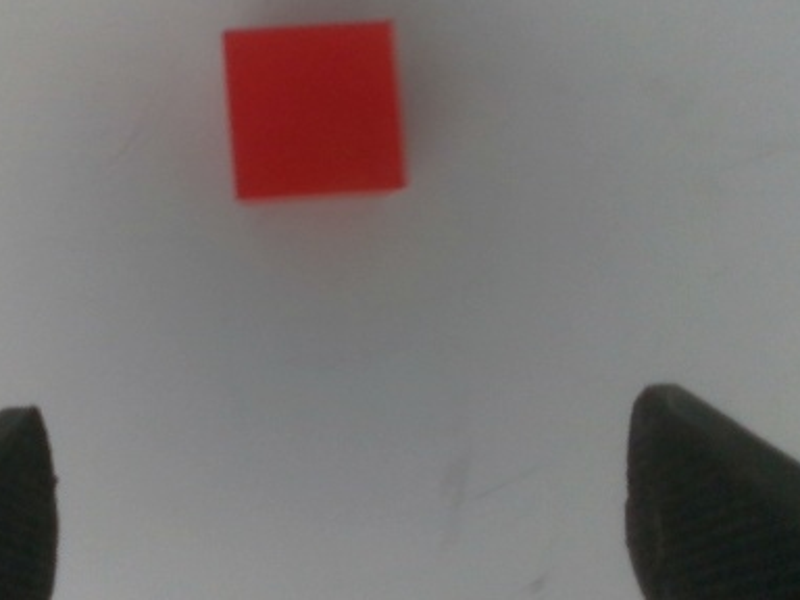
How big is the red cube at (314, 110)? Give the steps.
True span ≈ 4.7 cm
Endpoints: (309, 25), (320, 193)
Apparent span = √((320 - 309)² + (193 - 25)²) = 168 px
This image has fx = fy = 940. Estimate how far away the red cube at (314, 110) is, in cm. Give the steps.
Depth = focal length × true span / apparent span = 940 × 4.7 / 168 = 26.3 cm
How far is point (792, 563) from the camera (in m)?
0.081
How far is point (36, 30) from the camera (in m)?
0.311
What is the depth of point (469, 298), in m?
0.312
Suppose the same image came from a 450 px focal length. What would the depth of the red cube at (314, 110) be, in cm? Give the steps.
Depth = focal length × true span / apparent span = 450 × 4.7 / 168 = 12.6 cm
